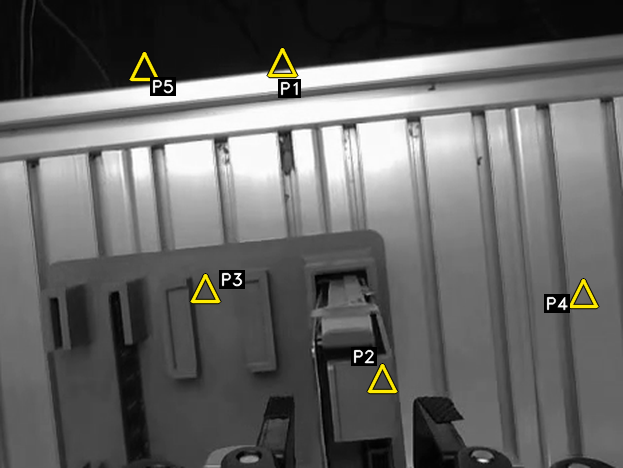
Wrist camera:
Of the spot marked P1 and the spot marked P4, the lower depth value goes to the spot marked P4.
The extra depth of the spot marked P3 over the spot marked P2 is 154 millimetres.
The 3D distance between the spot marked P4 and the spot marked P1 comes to 937 millimetres.
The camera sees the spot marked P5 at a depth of 1156 millimetres.
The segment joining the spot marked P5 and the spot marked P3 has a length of 970 millimetres.
